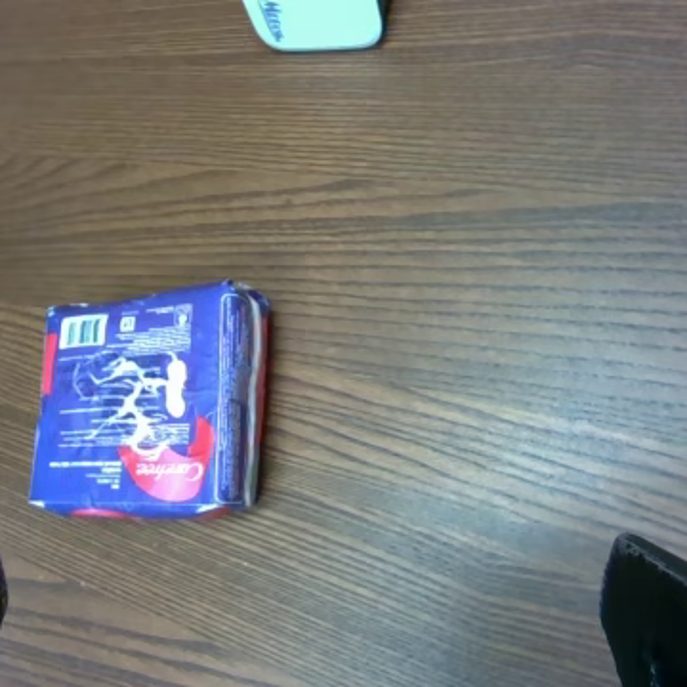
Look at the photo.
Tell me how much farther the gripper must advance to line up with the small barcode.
25.2 cm

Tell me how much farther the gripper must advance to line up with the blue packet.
22.4 cm

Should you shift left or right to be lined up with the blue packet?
Left

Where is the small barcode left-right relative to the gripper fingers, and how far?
12.6 cm to the left

